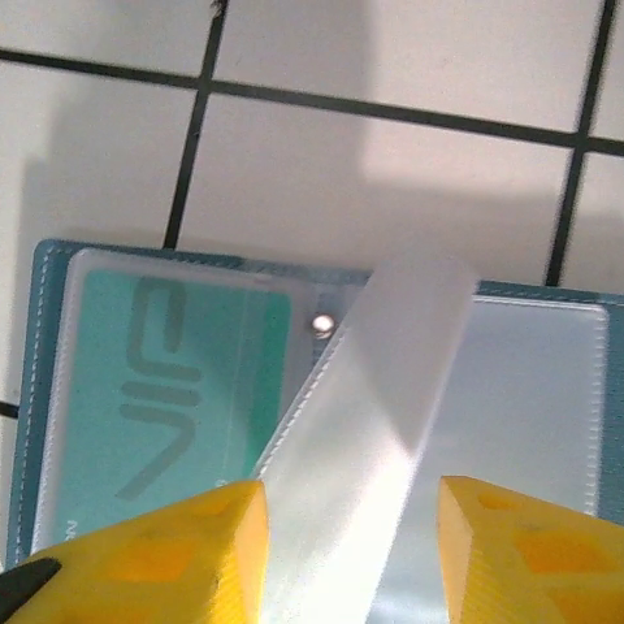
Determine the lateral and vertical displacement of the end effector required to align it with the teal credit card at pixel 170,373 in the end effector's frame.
Left: 0.044 metres and up: 0.003 metres.

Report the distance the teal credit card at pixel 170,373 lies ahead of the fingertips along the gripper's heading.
About 0.039 metres.

